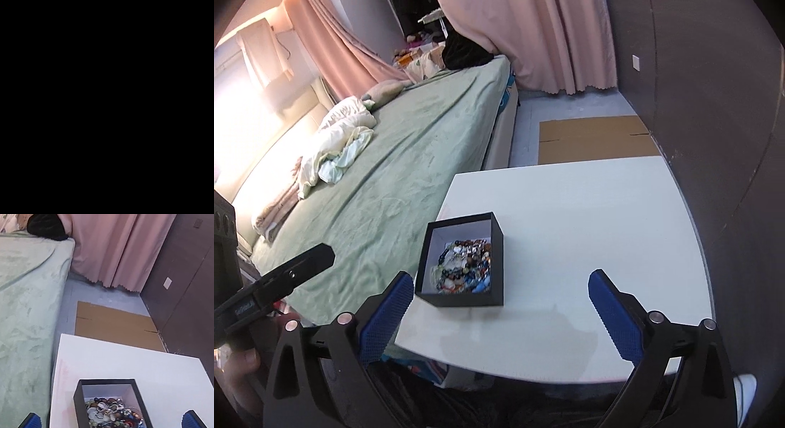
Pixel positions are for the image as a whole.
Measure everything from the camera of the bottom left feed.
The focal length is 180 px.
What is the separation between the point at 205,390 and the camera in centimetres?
42.2

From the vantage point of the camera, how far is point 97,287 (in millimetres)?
1865

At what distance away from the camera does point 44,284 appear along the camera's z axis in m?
0.643

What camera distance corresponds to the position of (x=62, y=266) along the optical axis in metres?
0.854

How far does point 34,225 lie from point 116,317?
42.67 inches

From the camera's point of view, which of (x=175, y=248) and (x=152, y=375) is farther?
(x=175, y=248)

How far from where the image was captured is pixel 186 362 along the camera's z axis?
1.636ft

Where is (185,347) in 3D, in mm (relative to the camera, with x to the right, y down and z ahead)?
(524, 161, 1108)

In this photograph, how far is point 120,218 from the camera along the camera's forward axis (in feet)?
4.723

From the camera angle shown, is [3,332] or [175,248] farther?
[175,248]

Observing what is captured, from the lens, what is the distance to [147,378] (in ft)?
1.313

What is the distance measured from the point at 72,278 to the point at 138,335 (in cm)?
96.8

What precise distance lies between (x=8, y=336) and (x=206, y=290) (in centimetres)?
109.9

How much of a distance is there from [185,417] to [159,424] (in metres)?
0.260

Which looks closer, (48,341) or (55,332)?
(48,341)

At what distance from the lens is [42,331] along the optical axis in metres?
0.432

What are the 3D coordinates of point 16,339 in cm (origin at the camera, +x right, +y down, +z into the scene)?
(-21.1, 3.3, 37.6)
